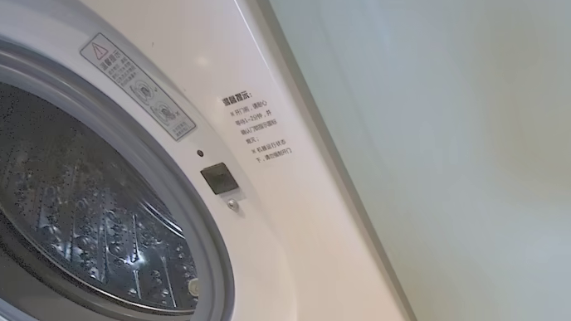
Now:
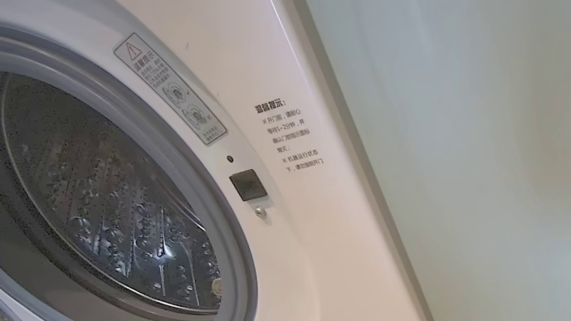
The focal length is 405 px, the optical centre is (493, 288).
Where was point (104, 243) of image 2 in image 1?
[76, 250]
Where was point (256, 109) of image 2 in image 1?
[224, 101]
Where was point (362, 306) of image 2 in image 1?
[338, 293]
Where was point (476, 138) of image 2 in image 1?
[438, 122]
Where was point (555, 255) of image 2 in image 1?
[520, 233]
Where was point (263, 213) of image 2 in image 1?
[236, 206]
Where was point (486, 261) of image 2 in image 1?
[455, 242]
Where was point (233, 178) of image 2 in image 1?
[204, 172]
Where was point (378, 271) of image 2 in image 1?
[352, 257]
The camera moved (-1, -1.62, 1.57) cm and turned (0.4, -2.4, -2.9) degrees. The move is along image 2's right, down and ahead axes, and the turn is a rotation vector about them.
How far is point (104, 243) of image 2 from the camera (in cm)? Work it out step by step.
Same point in image 1: (76, 250)
Lens distortion: too large to triangulate
Estimated depth ≈ 46.7 cm
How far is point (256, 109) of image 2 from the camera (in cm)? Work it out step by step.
Same point in image 1: (224, 101)
Lens distortion: too large to triangulate
Estimated depth ≈ 26.0 cm
